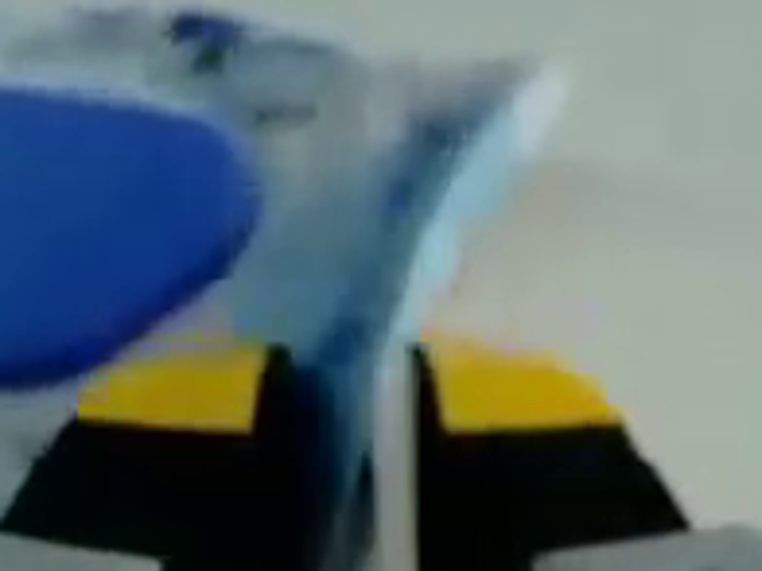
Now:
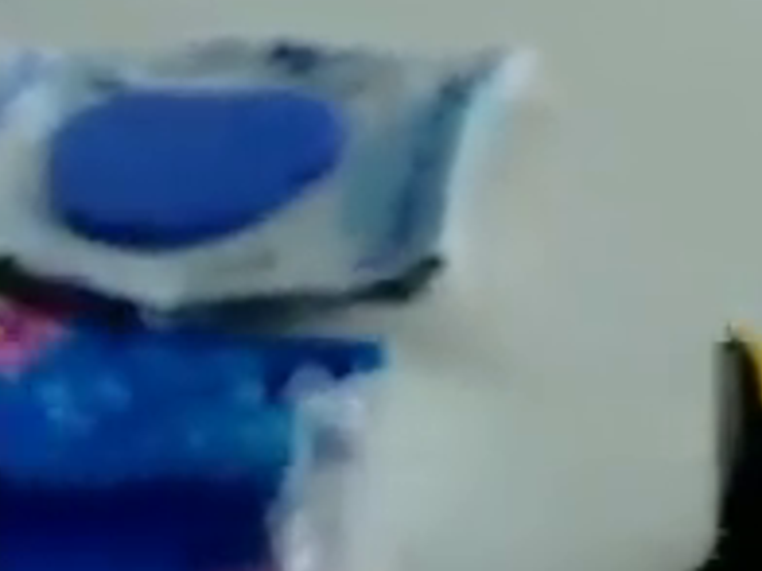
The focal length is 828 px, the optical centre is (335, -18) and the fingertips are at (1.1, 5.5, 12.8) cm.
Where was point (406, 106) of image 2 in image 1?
[357, 165]
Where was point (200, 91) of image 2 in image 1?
[70, 96]
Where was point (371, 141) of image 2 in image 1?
[295, 226]
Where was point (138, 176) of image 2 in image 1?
out of view
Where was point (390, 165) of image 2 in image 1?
[320, 275]
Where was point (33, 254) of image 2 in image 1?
out of view
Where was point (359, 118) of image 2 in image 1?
[282, 178]
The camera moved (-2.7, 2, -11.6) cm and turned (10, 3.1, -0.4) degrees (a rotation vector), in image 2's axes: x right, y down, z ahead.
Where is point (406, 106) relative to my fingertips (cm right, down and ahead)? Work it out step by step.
Same point in image 1: (357, 165)
Lens distortion: small
Corrected for the turn = (357, 165) rotated by (-10, -3.1, 0.4) degrees = (310, 324)
Shift in y = 324 - 106 = 218 px
Pixels from centre = 324 - (-18) = 342 px
Depth = (focal length * move down - pixels from centre * move ahead) / shift = (828 * 2 - 342 * (-11.6)) / 218 = (1656 - (-3967.2)) / 218 = 5623.2 / 218 = 25.8 cm
Right of the camera = (x - centre x) * depth / focal length = (406 - 335) * 25.8 / 828 = 2.2 cm
Down from the camera = (y - centre y) * depth / focal length = (106 - (-18)) * 25.8 / 828 = 3.9 cm
Offset = (right, down, depth) - fingertips = (2.2, 3.9, 25.8) - (1.1, 5.5, 12.8) = (1.1, -1.6, 13.0) cm
Would closing now pinch that exact spot? no
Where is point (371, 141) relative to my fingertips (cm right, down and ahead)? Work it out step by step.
Same point in image 1: (295, 226)
Lens distortion: small
Corrected for the turn = (295, 226) rotated by (-10, -3.1, 0.4) degrees = (243, 394)
Shift in y = 394 - 141 = 253 px
Pixels from centre = 394 - (-18) = 412 px
Depth = (focal length * move down - pixels from centre * move ahead) / shift = (828 * 2 - 412 * (-11.6)) / 253 = (1656 - (-4779.2)) / 253 = 6435.2 / 253 = 25.4 cm
Right of the camera = (x - centre x) * depth / focal length = (371 - 335) * 25.4 / 828 = 1.1 cm
Down from the camera = (y - centre y) * depth / focal length = (141 - (-18)) * 25.4 / 828 = 4.9 cm
Offset = (right, down, depth) - fingertips = (1.1, 4.9, 25.4) - (1.1, 5.5, 12.8) = (0.0, -0.6, 12.6) cm
Would closing now pinch that exact spot? no
